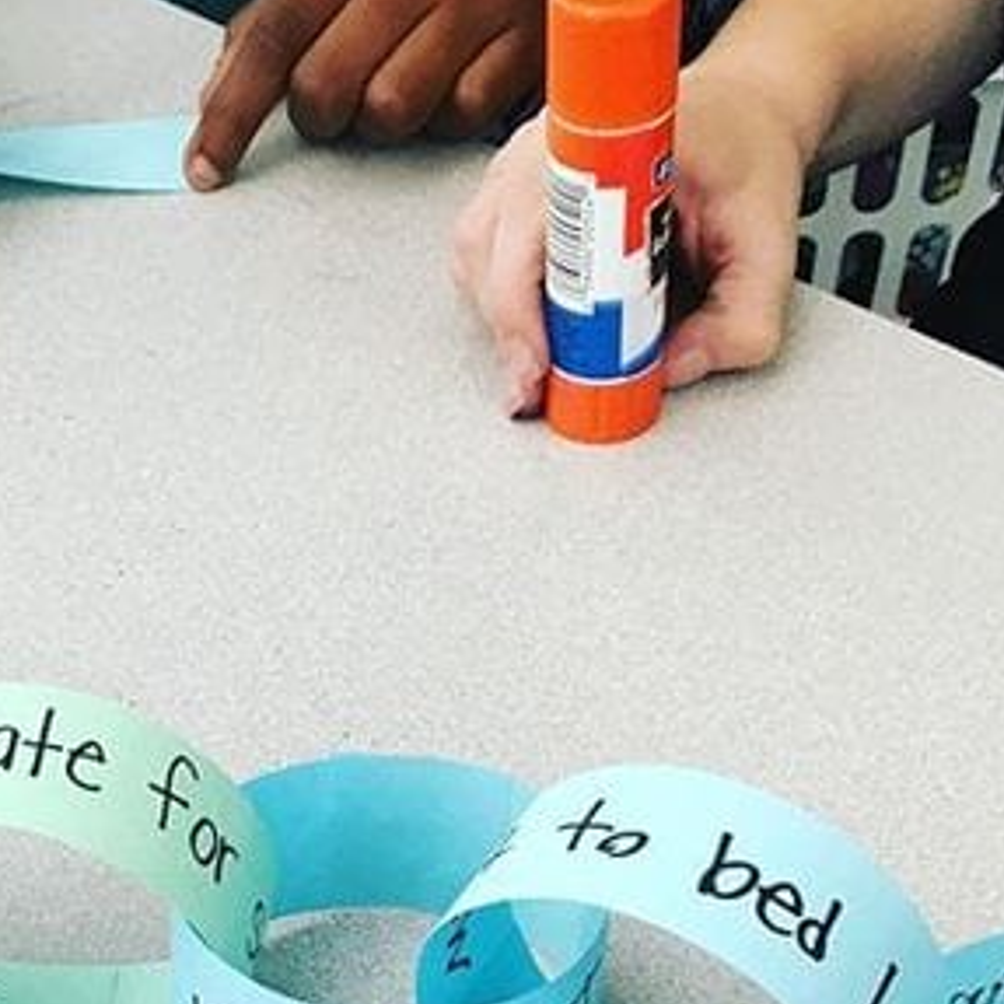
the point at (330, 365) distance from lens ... 78.5 cm
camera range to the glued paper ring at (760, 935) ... 58.5 cm
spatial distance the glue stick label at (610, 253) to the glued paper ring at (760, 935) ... 19.4 cm
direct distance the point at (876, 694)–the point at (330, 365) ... 16.7 cm
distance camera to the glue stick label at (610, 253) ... 71.1 cm
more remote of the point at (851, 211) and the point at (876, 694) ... the point at (851, 211)
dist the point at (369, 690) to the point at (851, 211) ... 32.8 cm
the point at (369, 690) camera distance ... 70.7 cm
